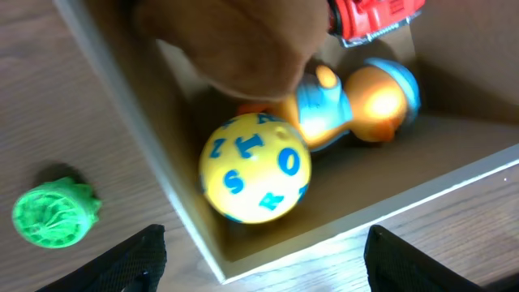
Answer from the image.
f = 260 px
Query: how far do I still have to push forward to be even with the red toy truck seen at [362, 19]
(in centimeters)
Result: Approx. 10.0 centimeters.
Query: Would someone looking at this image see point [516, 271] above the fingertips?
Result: No.
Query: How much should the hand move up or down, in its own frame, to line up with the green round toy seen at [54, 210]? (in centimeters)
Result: Down: 5.5 centimeters.
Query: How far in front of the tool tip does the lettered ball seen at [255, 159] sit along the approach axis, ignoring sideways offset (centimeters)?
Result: Approx. 4.9 centimeters.
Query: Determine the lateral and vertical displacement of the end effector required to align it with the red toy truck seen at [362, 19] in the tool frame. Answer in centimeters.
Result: Right: 6.0 centimeters and up: 7.2 centimeters.
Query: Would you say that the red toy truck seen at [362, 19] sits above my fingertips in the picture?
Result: Yes.
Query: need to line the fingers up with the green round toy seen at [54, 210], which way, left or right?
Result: Left.
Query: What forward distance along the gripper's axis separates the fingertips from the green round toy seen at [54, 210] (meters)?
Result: Approx. 0.081 meters.
